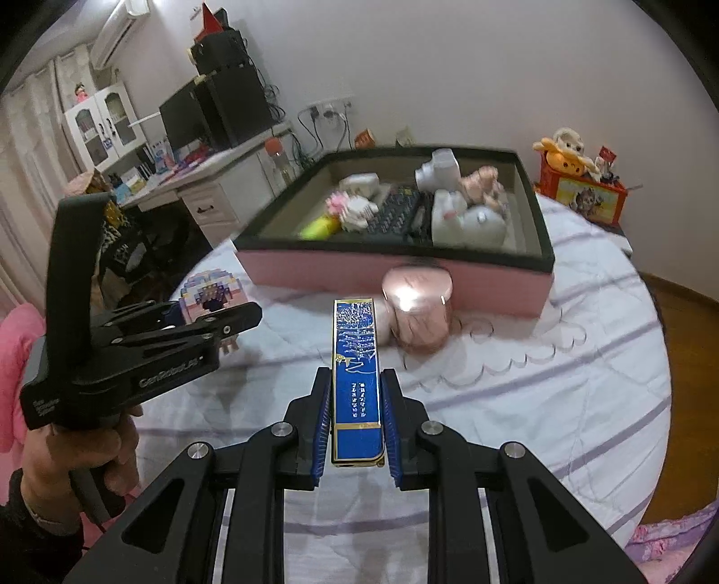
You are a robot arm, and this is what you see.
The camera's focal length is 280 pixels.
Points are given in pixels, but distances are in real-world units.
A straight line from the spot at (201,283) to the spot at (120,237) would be 168 cm long.
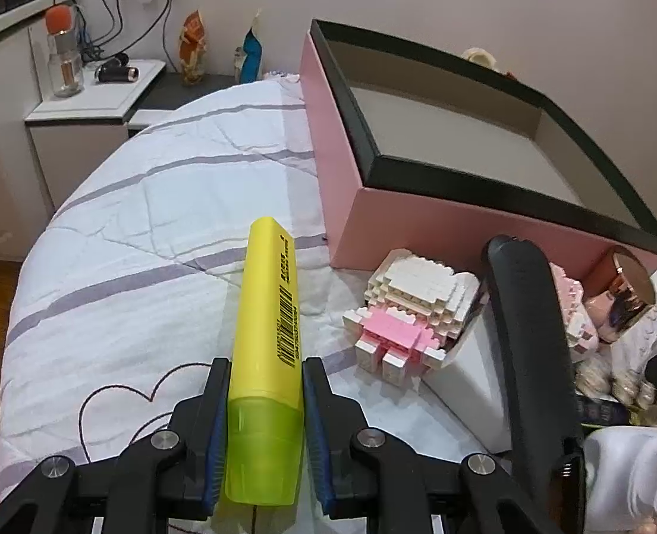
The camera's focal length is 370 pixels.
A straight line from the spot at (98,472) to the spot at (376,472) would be 6 cm long.
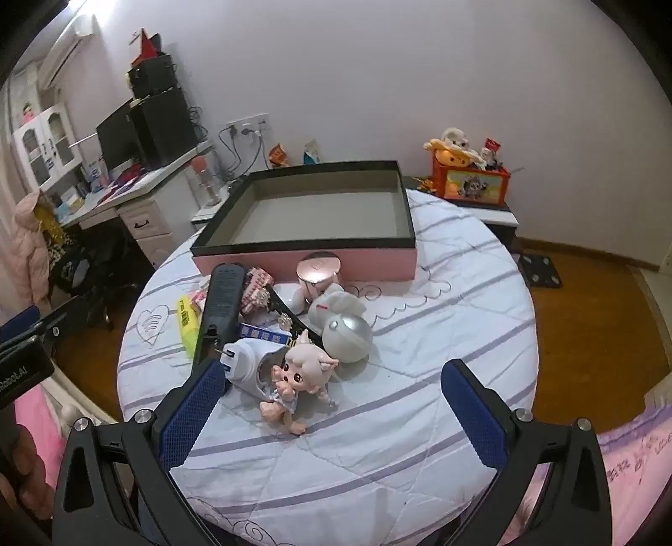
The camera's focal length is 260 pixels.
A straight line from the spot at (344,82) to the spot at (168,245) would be 110 cm long.
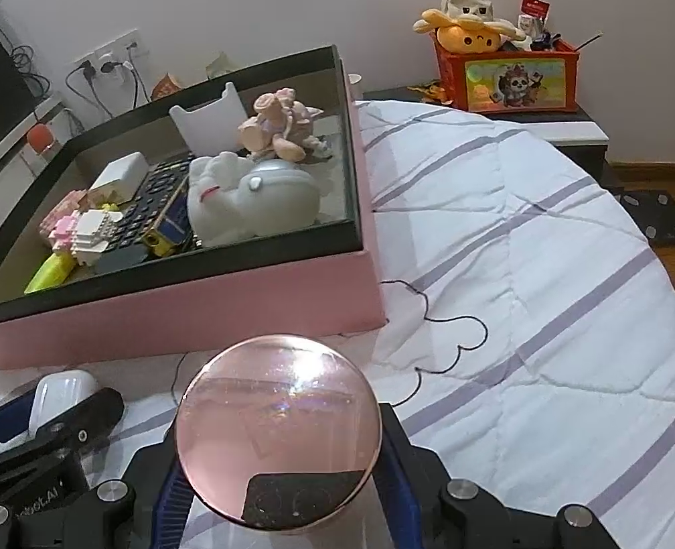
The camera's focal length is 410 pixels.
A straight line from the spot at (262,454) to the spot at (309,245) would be 8 cm long.
